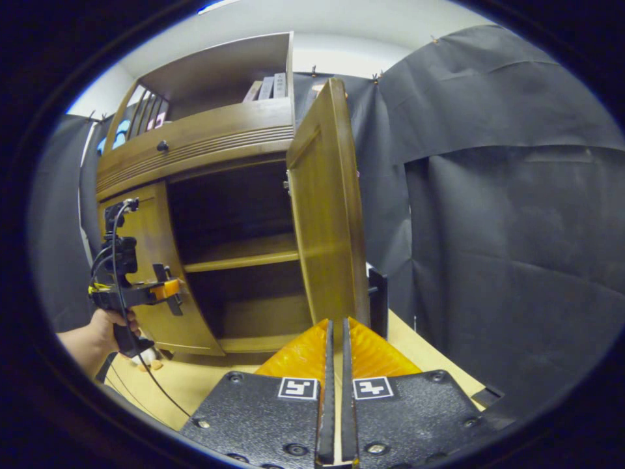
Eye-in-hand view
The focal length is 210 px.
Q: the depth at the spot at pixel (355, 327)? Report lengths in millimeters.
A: 118
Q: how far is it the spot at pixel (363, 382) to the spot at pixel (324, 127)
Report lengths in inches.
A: 6.7
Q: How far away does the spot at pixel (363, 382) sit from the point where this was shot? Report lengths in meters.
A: 0.059
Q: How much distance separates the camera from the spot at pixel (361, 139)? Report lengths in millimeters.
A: 996
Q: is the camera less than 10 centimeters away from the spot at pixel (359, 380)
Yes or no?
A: Yes.
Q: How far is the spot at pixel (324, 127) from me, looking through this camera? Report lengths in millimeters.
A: 133
